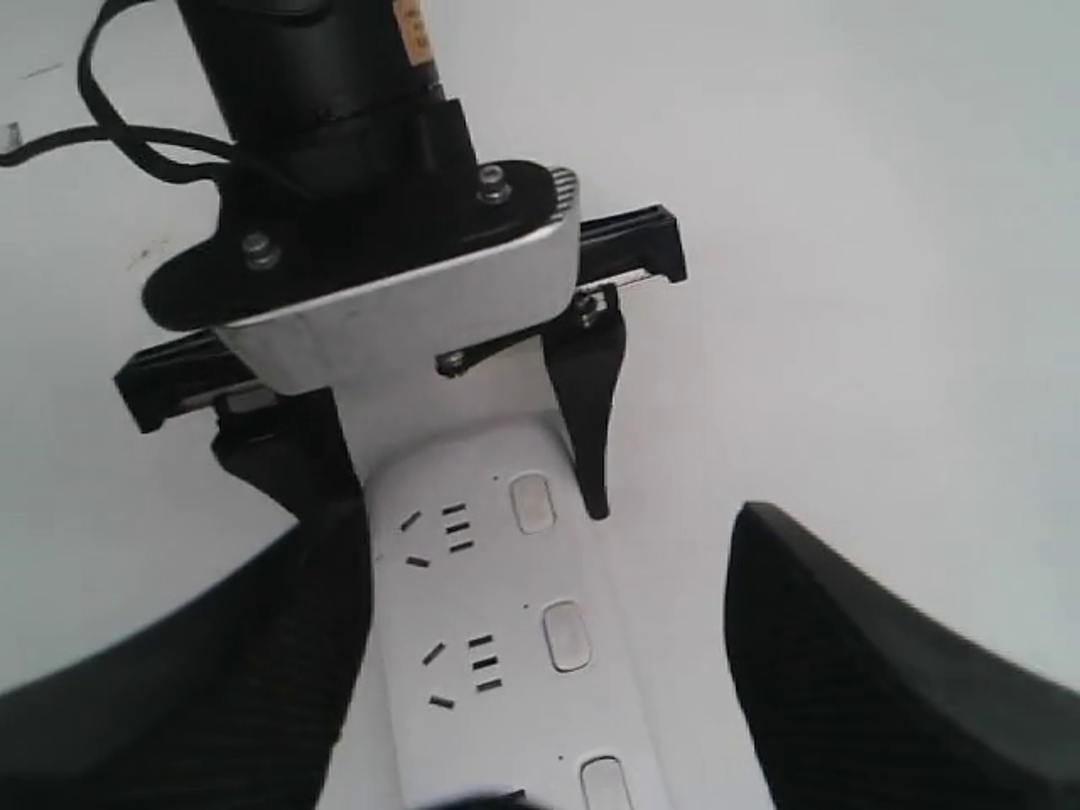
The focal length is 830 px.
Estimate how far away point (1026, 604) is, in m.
0.261
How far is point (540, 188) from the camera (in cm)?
16.4
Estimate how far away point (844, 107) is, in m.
0.360
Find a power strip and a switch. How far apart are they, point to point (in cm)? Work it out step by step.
Power strip: pixel (515, 699), depth ≈ 24.3 cm
Switch: pixel (564, 623), depth ≈ 25.2 cm
Offset in the image plane ≈ 2.4 cm
Depth offset = 25.2 - 24.3 = 0.9 cm
Total distance = √(offset in the image plane² + depth offset²) = √(2.4² + 0.9²) = 2.6 cm
